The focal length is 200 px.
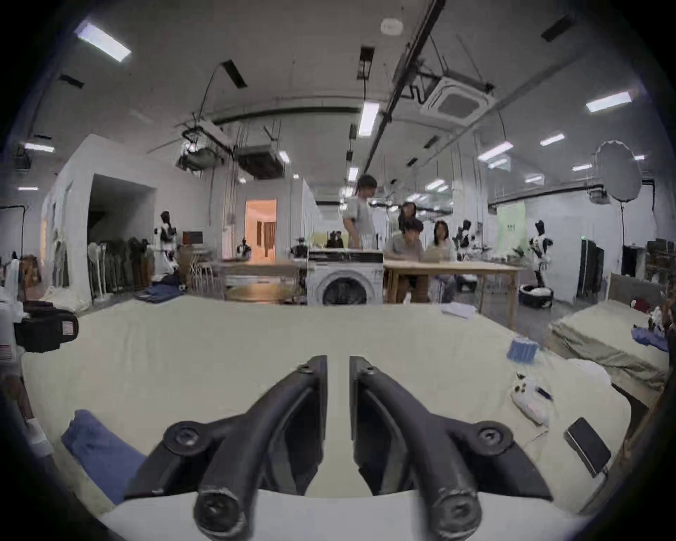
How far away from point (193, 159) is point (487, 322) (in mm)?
6733

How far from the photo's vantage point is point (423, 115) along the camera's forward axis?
4.752 metres

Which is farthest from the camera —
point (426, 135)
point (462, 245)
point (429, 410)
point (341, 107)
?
point (426, 135)

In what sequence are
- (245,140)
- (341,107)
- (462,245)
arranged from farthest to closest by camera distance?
(245,140) > (462,245) > (341,107)

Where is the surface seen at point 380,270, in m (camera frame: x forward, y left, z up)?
(1.510, -0.327, 0.003)

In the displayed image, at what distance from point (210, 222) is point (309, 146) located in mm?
4942

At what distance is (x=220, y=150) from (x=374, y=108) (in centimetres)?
483.2

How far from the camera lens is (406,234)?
2.219m

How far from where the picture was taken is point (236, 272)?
1.594 m

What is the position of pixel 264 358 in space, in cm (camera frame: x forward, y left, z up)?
(50.0, 20.5, -24.4)

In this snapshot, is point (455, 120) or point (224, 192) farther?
point (224, 192)

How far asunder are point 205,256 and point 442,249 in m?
5.514

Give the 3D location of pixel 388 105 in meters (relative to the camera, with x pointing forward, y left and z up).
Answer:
(3.134, -1.044, 3.412)

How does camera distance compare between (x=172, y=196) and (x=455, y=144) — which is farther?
(x=455, y=144)

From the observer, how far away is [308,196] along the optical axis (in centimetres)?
727.8

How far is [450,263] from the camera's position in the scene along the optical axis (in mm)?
1891

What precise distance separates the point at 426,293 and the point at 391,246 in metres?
0.695

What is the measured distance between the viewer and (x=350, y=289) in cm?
158.3

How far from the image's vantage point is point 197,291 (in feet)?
10.808

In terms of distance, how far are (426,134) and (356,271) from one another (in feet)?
24.346

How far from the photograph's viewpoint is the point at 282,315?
874 millimetres

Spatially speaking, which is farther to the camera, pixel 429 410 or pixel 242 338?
pixel 242 338

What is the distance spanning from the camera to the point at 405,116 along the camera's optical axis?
501.2 cm
